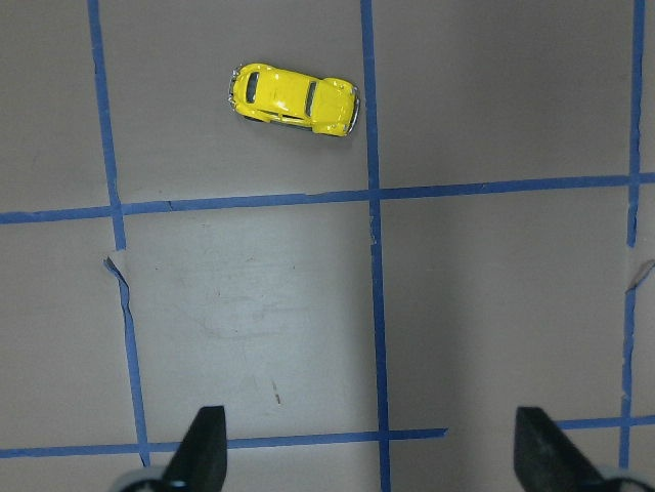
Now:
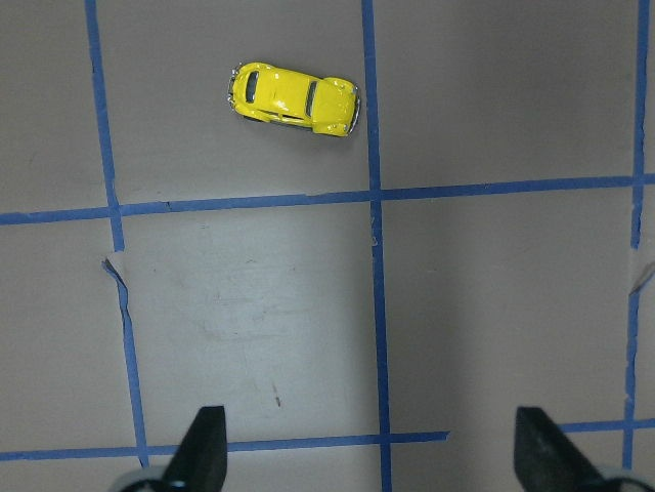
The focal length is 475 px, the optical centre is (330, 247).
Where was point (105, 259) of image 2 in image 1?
[107, 258]
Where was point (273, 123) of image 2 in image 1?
[273, 123]
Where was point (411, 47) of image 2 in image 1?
[410, 48]
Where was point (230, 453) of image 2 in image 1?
[231, 450]
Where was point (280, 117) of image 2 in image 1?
[281, 117]
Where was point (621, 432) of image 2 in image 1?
[618, 429]
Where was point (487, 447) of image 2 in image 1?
[485, 444]
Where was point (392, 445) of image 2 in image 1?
[391, 442]
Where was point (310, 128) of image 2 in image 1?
[310, 128]
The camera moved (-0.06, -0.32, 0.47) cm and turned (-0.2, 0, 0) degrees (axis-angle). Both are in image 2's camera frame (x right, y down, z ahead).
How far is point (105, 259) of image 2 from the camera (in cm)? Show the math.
In image 1: (107, 258)
Lens distortion: small
Without the rotation = (107, 258) rotated by (0.2, 0, 0) degrees = (107, 256)
Shift in y = 256 − 259 = -3 px, too small to triangulate
Depth ≈ 44.7 cm
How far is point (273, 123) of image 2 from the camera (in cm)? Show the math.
In image 1: (273, 123)
Lens distortion: small
Without the rotation = (273, 123) rotated by (0.2, 0, 0) degrees = (273, 121)
Shift in y = 121 − 123 = -2 px, too small to triangulate
Depth ≈ 42.7 cm
